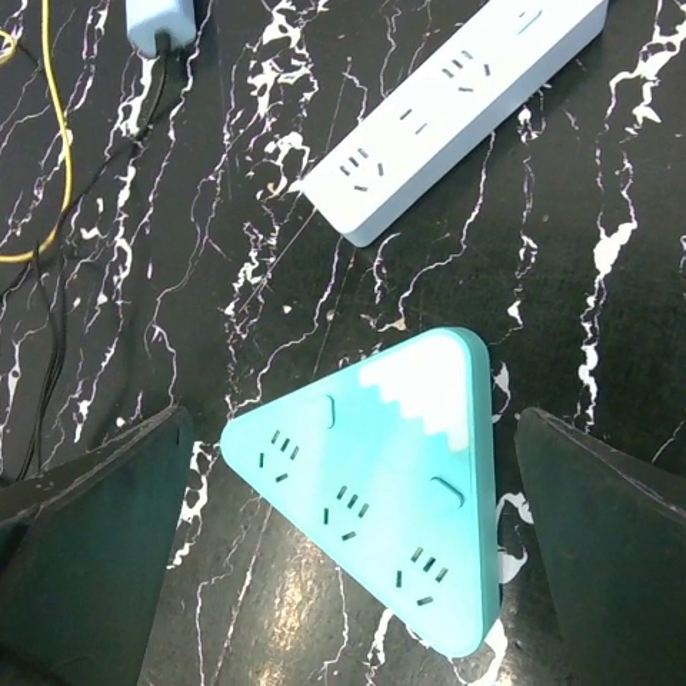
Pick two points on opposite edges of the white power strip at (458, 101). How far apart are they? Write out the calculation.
Physical size ≈ 4.9 cm
Edge pixels: (423, 63), (488, 134)
Size in the image = √((488 − 423)² + (134 − 63)²) = 96 px
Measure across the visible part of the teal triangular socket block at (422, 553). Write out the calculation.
Physical size ≈ 12.7 cm
Edge pixels: (340, 370), (467, 653)
Size in the image = √((467 − 340)² + (653 − 370)²) = 310 px
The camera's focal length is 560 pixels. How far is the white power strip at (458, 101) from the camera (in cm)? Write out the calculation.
Distance = focal length × physical size / size in the image = 560 × 4.9 / 96 = 28.6 cm
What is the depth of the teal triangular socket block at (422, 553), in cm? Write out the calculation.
Distance = focal length × physical size / size in the image = 560 × 12.7 / 310 = 22.9 cm
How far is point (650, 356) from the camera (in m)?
0.250
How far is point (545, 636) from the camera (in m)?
0.243
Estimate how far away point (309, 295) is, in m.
0.312
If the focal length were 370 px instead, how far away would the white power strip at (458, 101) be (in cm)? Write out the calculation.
Distance = focal length × physical size / size in the image = 370 × 4.9 / 96 = 18.9 cm
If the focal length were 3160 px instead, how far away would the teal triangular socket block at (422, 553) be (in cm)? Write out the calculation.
Distance = focal length × physical size / size in the image = 3160 × 12.7 / 310 = 129.5 cm
